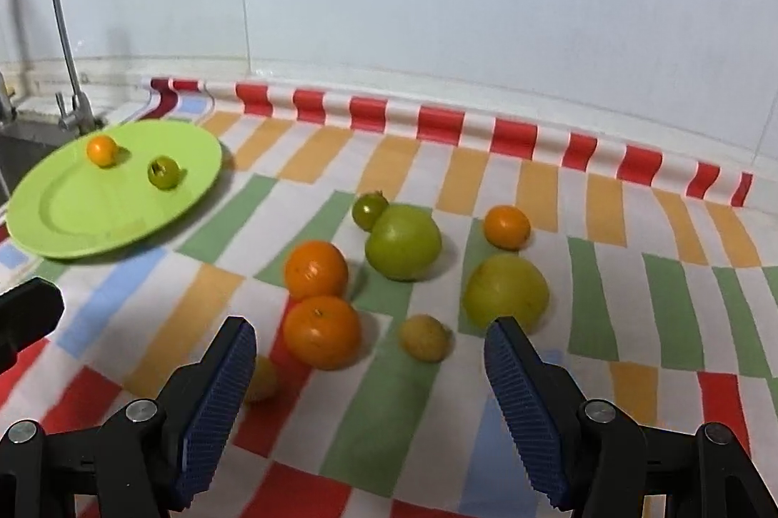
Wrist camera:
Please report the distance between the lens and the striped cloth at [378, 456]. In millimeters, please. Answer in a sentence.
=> Relative to the camera, the striped cloth at [378, 456] sits at a depth of 191 mm.
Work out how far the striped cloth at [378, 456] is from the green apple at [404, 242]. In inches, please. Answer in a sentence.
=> The distance separating the striped cloth at [378, 456] and the green apple at [404, 242] is roughly 5.0 in.
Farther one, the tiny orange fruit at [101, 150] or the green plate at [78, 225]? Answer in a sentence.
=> Comparing the green plate at [78, 225] and the tiny orange fruit at [101, 150], the more distant object is the tiny orange fruit.
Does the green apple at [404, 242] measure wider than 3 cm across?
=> yep
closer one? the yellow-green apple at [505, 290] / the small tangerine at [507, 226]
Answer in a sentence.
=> Between the yellow-green apple at [505, 290] and the small tangerine at [507, 226], the one that comes first in depth is the yellow-green apple.
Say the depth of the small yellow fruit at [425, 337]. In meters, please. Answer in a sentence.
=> Seen from the camera, the small yellow fruit at [425, 337] lies at a depth of 0.230 m.
